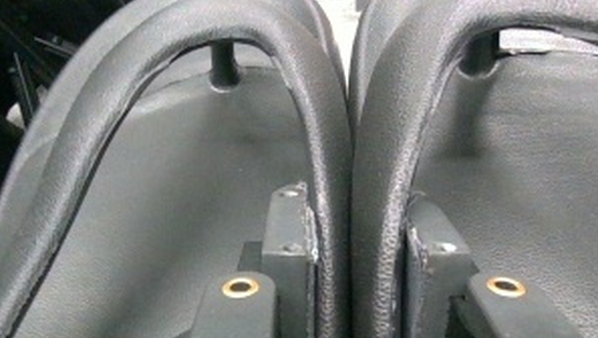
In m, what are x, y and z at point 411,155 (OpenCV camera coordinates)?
(0.023, -0.003, 0.088)

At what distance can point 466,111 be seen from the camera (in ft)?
0.515

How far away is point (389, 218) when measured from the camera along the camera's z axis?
0.086 metres

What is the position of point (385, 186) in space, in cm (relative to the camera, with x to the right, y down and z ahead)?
(1.7, 0.4, 8.8)

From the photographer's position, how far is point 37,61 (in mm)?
1238

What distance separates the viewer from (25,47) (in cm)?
118.4

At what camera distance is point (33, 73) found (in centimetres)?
130.2

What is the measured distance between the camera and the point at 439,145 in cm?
14.9

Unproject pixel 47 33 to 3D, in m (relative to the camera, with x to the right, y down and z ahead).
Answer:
(-0.697, -0.375, 1.249)

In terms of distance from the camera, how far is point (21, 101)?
4.278 feet

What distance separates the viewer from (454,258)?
0.246 ft

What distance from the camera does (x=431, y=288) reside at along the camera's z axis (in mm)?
76
